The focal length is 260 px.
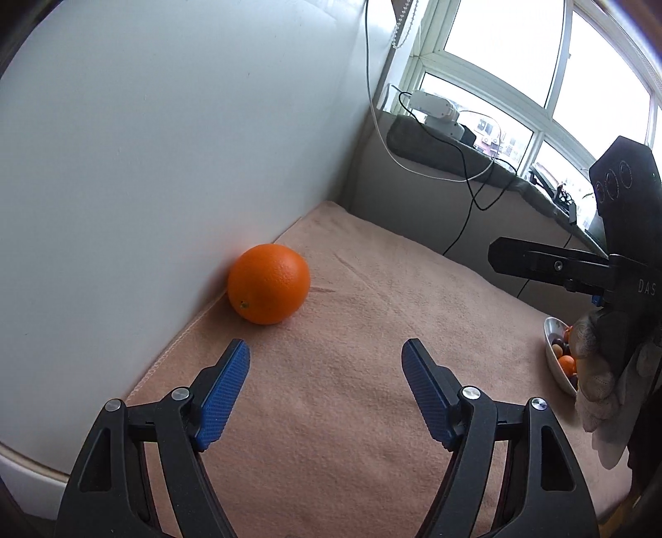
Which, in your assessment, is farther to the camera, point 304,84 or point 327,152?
point 327,152

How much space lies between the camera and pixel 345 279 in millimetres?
285

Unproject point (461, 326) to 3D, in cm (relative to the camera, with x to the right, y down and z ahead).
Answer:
(16.8, 6.3, 27.9)

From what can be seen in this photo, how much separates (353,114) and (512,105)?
3.621 feet

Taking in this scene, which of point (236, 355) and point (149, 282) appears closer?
point (236, 355)

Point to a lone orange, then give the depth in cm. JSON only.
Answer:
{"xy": [268, 289], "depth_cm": 18.7}

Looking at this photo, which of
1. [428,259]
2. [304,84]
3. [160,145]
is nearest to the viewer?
[160,145]

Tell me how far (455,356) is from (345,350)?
0.422ft

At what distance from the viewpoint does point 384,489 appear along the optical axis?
122 mm

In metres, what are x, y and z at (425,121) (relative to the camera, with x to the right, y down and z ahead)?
(0.231, -0.357, 0.479)

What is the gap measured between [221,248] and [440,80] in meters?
1.330

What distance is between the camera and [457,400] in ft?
0.221

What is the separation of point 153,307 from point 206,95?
0.410 ft

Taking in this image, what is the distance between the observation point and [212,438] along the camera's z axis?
6.4 cm

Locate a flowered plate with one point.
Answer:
[557, 363]

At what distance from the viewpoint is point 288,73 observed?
5.59 inches

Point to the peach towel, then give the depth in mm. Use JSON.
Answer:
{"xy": [363, 373], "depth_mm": 197}

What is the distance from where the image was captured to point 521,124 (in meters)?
0.833

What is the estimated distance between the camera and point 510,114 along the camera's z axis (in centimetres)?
81.4

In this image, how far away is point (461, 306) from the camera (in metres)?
0.308

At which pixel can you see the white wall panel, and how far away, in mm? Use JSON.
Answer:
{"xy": [166, 144], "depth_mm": 89}
